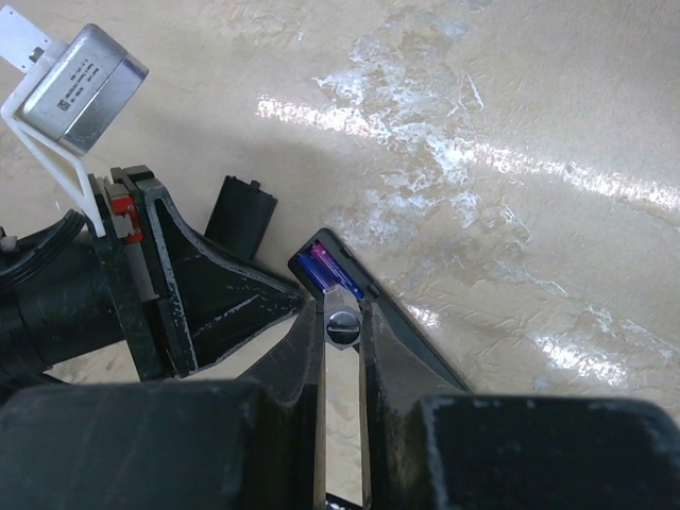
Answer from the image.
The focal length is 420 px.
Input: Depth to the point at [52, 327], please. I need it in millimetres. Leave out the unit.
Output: 174
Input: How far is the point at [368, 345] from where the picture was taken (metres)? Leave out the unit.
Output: 0.103
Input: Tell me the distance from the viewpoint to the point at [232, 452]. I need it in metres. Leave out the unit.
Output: 0.039
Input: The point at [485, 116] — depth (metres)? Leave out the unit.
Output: 0.237
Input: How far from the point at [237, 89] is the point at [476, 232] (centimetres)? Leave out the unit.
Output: 17.9
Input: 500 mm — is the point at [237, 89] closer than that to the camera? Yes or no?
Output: yes
